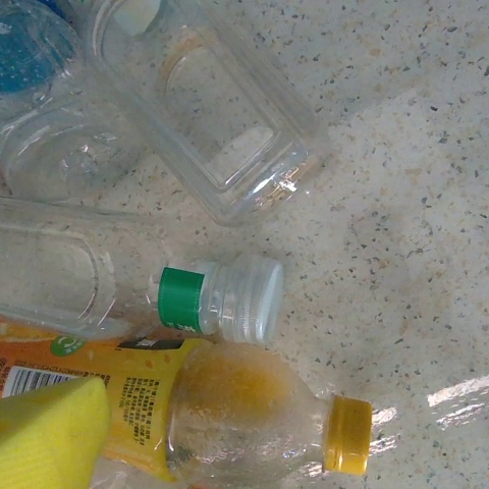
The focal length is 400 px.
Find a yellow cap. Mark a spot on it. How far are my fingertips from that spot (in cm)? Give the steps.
Where the fingertips would meet: pixel (303, 396), depth: about 9.3 cm
Yellow cap: pixel (349, 422), depth: about 16.6 cm
Forward = object depth - fingertip depth = 16.6 - 9.3 = 7.3 cm
Right of the fingertips: about 2.0 cm
Down from the fingertips: about 3.8 cm
Total distance = sqrt(forward^2 + right^2 + down^2) = sqrt(7.3^2 + 2.0^2 + 3.8^2) = 8.5 cm
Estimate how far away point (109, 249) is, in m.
0.165
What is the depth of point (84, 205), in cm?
22.6
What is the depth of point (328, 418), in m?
0.170
